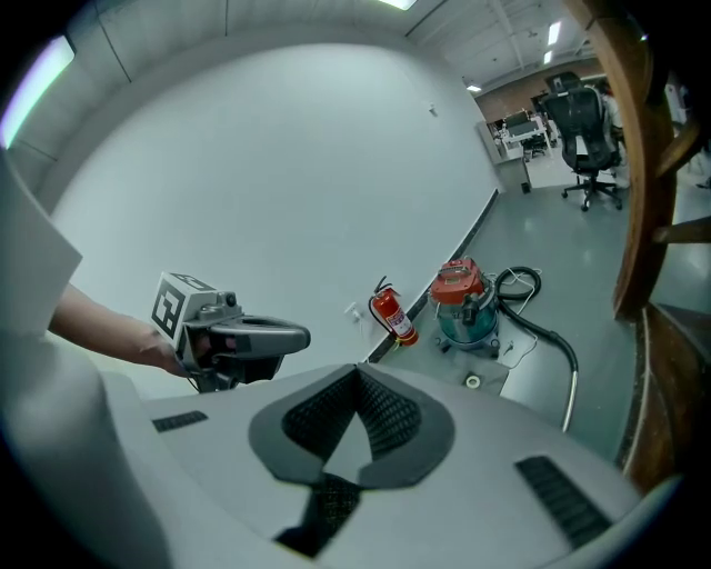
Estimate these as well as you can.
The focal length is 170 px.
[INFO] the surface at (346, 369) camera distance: 0.099 m
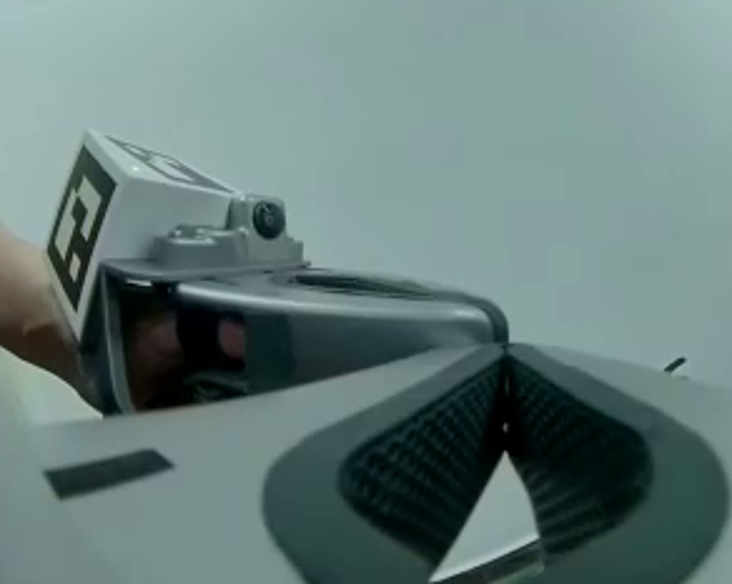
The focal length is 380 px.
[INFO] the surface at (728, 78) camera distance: 0.599 m
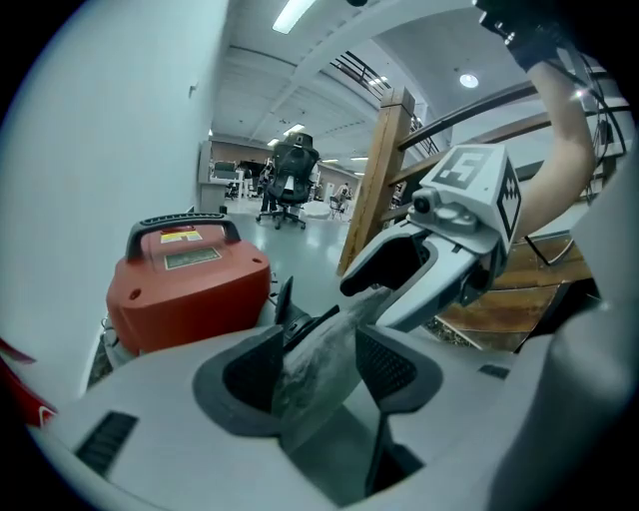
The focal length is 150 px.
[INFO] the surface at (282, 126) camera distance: 3.675 m
